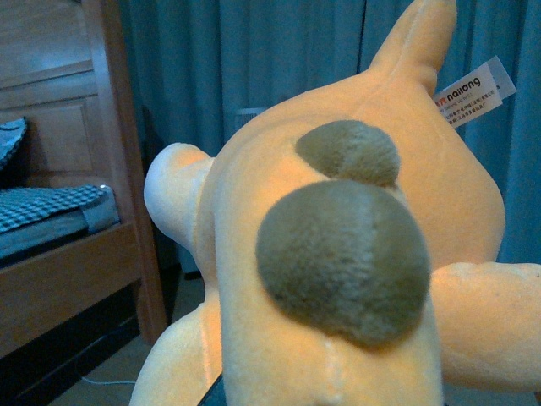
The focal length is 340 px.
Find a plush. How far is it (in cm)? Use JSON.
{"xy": [318, 313], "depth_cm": 5.8}
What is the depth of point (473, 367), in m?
0.103
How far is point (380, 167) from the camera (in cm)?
6.6
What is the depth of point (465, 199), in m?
0.119
